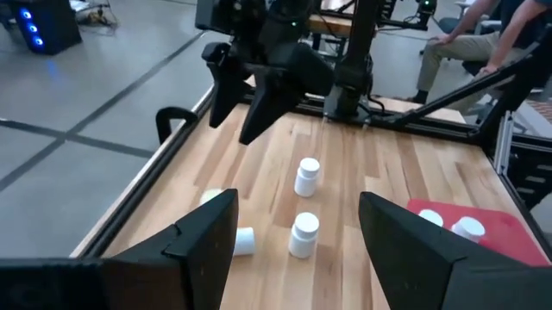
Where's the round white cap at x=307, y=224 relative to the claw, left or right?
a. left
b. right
b.
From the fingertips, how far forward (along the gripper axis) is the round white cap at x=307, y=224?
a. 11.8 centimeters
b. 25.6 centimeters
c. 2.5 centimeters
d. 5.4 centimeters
b.
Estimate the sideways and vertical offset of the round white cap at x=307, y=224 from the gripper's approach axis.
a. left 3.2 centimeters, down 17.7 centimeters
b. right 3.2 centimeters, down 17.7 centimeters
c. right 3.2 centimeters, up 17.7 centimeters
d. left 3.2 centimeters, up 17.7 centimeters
b.
